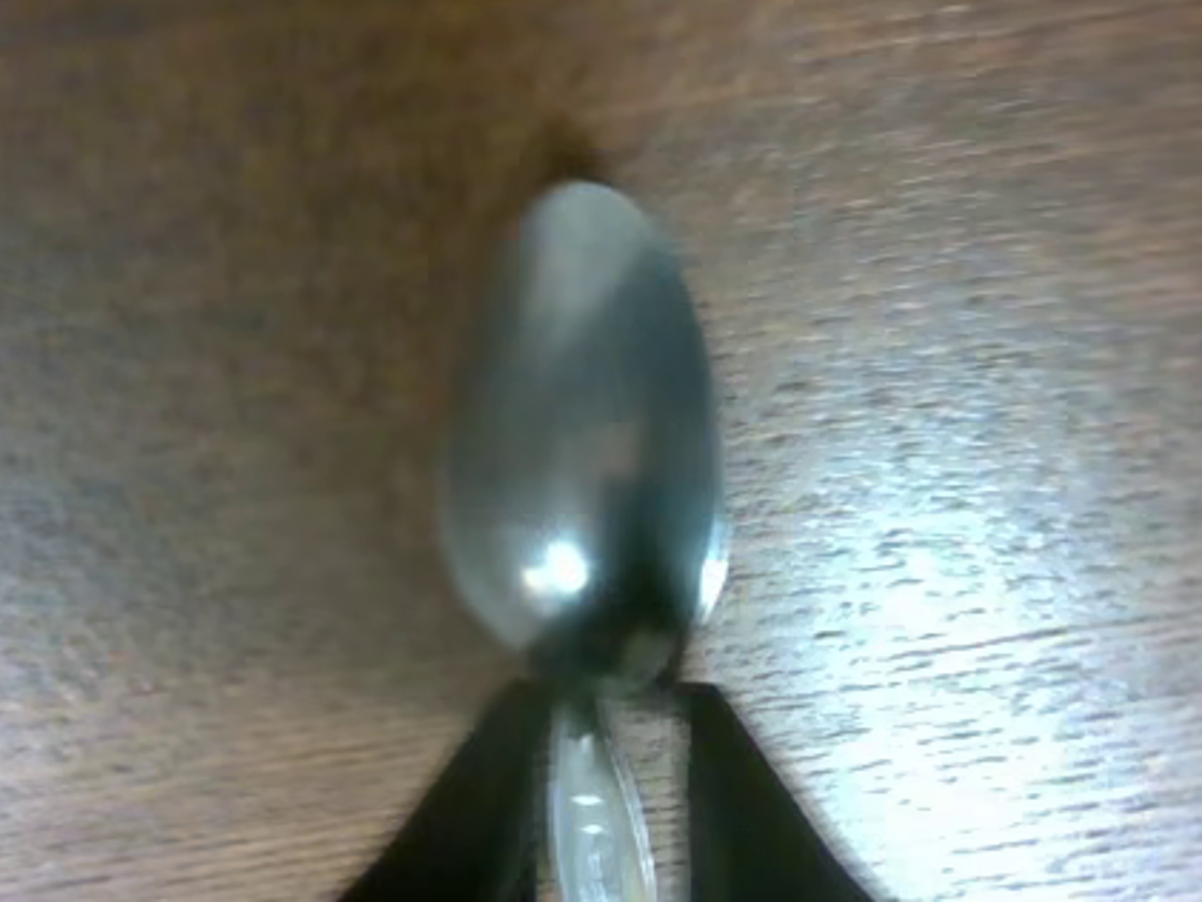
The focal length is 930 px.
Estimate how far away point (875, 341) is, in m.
0.084
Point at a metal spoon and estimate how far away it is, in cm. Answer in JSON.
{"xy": [583, 506], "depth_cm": 8.5}
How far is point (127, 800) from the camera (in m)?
0.101
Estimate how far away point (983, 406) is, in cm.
8.8
